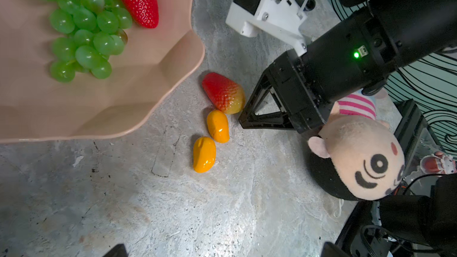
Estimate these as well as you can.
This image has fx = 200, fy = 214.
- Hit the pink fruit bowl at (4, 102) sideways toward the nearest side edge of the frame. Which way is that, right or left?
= left
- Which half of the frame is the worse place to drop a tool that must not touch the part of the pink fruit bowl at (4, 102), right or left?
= left
